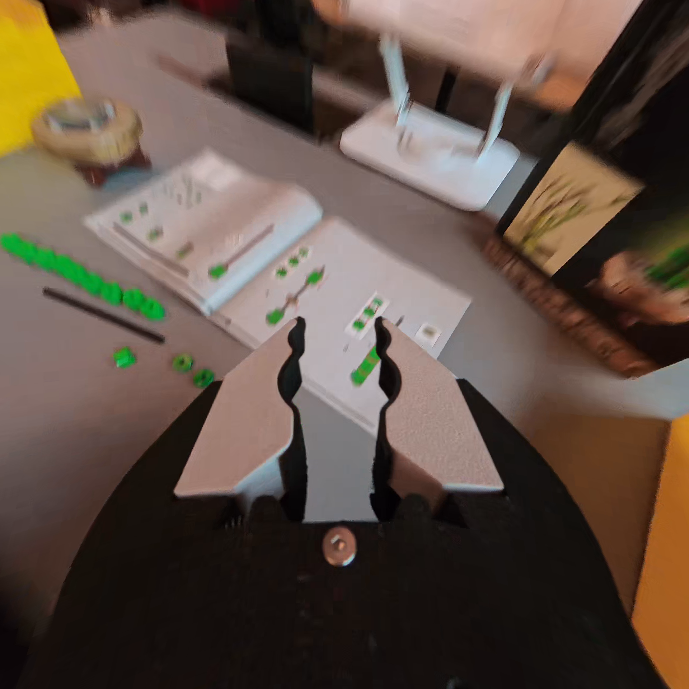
### Straight-line distance, the open booklet at 335,298 to pixel 449,155? In inches, please.
11.5 inches

### Quick one: depth of the open booklet at 335,298? In inches, please.
11.4 inches

### Measure how far pixel 180,411 and pixel 324,497 are from each other. In inches, please.
5.1 inches

### Report the depth value at pixel 441,32. In inches, please.
10.1 inches

### Pixel 324,497 and pixel 224,488: which is further from the camera?
pixel 324,497

### What's the as-the-crow-flies distance from pixel 224,488 to pixel 116,210? In inches, please.
15.4 inches

### From where the camera is, is pixel 180,411 the more distant one compared to pixel 116,210?
no

### At what distance from the camera does pixel 36,491 appear? In inches, please.
7.7 inches

